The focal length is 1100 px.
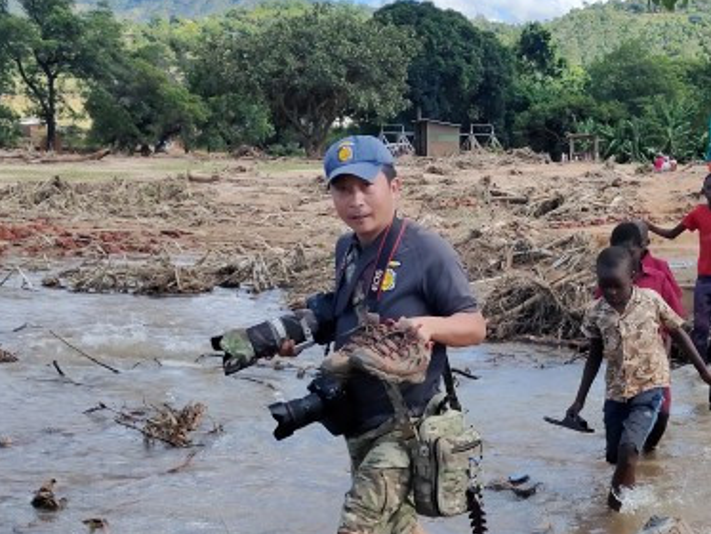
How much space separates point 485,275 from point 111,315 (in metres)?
4.38

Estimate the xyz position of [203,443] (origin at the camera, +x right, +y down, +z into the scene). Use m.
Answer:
(-1.03, 1.21, 7.66)

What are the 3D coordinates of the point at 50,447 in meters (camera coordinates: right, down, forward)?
(-1.99, 1.20, 7.54)

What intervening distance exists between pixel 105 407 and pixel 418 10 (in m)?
54.9

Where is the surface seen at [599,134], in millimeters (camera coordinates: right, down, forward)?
(10407, -5674, 46509)

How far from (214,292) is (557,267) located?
4.79 m

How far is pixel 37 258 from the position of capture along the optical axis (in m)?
17.9

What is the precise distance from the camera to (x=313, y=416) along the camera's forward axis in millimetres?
3693

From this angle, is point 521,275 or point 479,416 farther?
point 521,275

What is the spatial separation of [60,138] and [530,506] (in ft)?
155

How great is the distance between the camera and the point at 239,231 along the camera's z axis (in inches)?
813

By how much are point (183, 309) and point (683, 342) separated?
8514mm

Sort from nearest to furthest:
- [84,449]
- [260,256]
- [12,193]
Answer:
1. [84,449]
2. [260,256]
3. [12,193]

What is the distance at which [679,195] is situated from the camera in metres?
21.7

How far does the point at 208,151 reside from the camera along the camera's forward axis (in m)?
48.2

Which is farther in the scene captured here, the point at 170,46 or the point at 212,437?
the point at 170,46

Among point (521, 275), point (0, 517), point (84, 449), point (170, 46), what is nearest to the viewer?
point (0, 517)

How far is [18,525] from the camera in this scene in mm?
5944

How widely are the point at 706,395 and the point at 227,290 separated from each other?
7878 mm

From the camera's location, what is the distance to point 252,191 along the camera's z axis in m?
28.0

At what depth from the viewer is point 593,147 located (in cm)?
4530

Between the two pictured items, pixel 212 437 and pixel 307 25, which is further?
pixel 307 25

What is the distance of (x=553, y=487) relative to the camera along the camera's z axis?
6.34 metres
